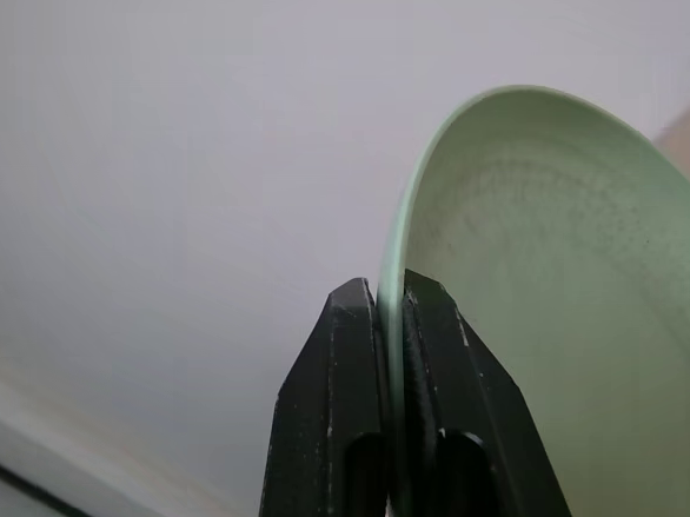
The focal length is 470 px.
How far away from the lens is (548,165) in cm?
16.2

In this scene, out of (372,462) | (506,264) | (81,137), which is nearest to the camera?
(372,462)

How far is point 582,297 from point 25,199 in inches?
37.66

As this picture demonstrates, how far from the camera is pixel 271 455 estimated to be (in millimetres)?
59

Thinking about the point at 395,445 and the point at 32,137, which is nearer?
the point at 395,445

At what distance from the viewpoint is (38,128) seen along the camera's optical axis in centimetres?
79.3

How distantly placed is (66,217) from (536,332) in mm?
900

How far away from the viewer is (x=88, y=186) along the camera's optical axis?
0.81m

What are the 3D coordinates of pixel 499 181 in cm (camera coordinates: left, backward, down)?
(-4.9, -14.8, -2.4)

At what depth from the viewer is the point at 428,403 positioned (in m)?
0.06

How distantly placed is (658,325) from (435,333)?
15.6cm

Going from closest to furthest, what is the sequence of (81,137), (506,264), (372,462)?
(372,462) → (506,264) → (81,137)

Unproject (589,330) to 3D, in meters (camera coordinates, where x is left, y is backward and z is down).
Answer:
(-0.083, -0.159, 0.024)

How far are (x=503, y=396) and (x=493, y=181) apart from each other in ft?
0.31

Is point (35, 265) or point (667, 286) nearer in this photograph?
point (667, 286)

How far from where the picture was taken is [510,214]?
15.1cm

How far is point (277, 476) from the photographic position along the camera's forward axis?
0.06 m

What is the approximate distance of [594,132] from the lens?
16.5 cm

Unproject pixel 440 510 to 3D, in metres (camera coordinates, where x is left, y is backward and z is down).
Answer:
(-0.013, -0.064, 0.035)

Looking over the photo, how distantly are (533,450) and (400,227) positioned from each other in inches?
1.64

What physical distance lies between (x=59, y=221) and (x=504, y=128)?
0.91 m

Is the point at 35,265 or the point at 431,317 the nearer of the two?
the point at 431,317

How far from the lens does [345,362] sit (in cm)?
6.7
